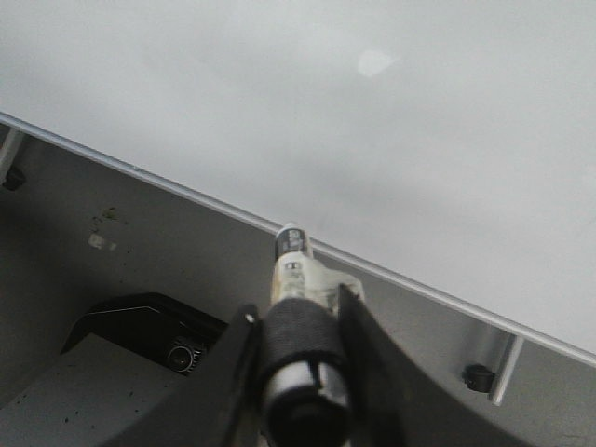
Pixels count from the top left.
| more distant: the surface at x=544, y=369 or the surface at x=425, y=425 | the surface at x=544, y=369 |
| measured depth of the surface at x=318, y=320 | 9.9 centimeters |
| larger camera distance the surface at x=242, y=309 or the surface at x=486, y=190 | the surface at x=486, y=190 |
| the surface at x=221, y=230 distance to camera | 111.2 centimeters |
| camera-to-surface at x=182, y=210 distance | 112.6 centimeters |
